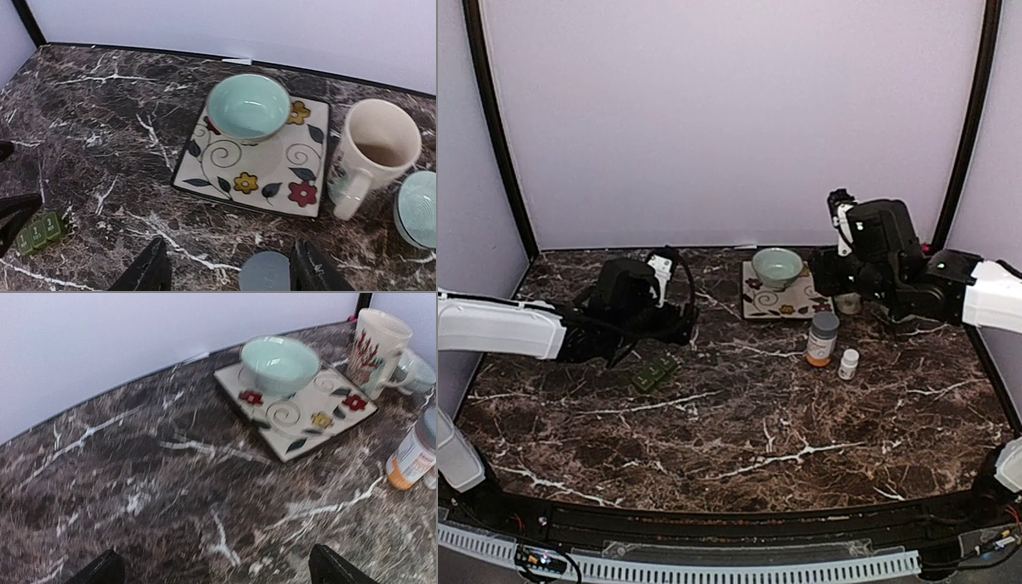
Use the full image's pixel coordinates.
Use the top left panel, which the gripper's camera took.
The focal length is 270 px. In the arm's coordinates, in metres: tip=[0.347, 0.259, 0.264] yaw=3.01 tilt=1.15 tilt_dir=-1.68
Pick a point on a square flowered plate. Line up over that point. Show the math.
Square flowered plate: pixel (258, 161)
Spot straight below the gripper: (239, 283)
Gap right in the picture ≈ 0.026 m
Gap up in the picture ≈ 0.181 m
Picture right, in the arm's axes = (cos(yaw), sin(yaw)) = (cos(3.01), sin(3.01)) = (-0.991, 0.131)
Picture up, in the arm's axes = (-sin(yaw), cos(yaw)) = (-0.131, -0.991)
Move = gap right × picture right + gap up × picture up = 0.026 × (-0.991, 0.131) + 0.181 × (-0.131, -0.991) = (-0.049, -0.176) m
New position = tip + move = (0.347, 0.259) + (-0.049, -0.176) = (0.298, 0.083) m
Length of the move = √((-0.049)² + (-0.176)²) = 0.183 m
Lined up before the move (within 0.02 m)? 0.183 ≥ 0.02, so no
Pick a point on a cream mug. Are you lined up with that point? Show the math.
Cream mug: pixel (377, 152)
Spot straight below the gripper: (239, 283)
Gap right in the picture ≈ 0.180 m
Gap up in the picture ≈ 0.146 m
Picture right, in the arm's axes = (cos(yaw), sin(yaw)) = (cos(3.01), sin(3.01)) = (-0.991, 0.131)
Picture up, in the arm's axes = (-sin(yaw), cos(yaw)) = (-0.131, -0.991)
Move = gap right × picture right + gap up × picture up = 0.180 × (-0.991, 0.131) + 0.146 × (-0.131, -0.991) = (-0.198, -0.121) m
New position = tip + move = (0.347, 0.259) + (-0.198, -0.121) = (0.149, 0.138) m
Length of the move = √((-0.198)² + (-0.121)²) = 0.232 m
Lined up (within 0.02 m)? 0.232 ≥ 0.02, so no
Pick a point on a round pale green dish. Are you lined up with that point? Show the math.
Round pale green dish: pixel (429, 208)
Spot straight below the gripper: (239, 283)
Gap right in the picture ≈ 0.277 m
Gap up in the picture ≈ 0.074 m
Picture right, in the arm's axes = (cos(yaw), sin(yaw)) = (cos(3.01), sin(3.01)) = (-0.991, 0.131)
Picture up, in the arm's axes = (-sin(yaw), cos(yaw)) = (-0.131, -0.991)
Move = gap right × picture right + gap up × picture up = 0.277 × (-0.991, 0.131) + 0.074 × (-0.131, -0.991) = (-0.284, -0.037) m
New position = tip + move = (0.347, 0.259) + (-0.284, -0.037) = (0.063, 0.222) m
Length of the move = √((-0.284)² + (-0.037)²) = 0.286 m
Lined up (within 0.02 m)? 0.286 ≥ 0.02, so no
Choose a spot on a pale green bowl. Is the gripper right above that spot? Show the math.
Pale green bowl: pixel (248, 107)
Spot straight below the gripper: (239, 283)
Gap right in the picture ≈ 0.015 m
Gap up in the picture ≈ 0.255 m
Picture right, in the arm's axes = (cos(yaw), sin(yaw)) = (cos(3.01), sin(3.01)) = (-0.991, 0.131)
Picture up, in the arm's axes = (-sin(yaw), cos(yaw)) = (-0.131, -0.991)
Move = gap right × picture right + gap up × picture up = 0.015 × (-0.991, 0.131) + 0.255 × (-0.131, -0.991) = (-0.048, -0.251) m
New position = tip + move = (0.347, 0.259) + (-0.048, -0.251) = (0.299, 0.008) m
Length of the move = √((-0.048)² + (-0.251)²) = 0.256 m
Lined up (within 0.02 m)? 0.256 ≥ 0.02, so no
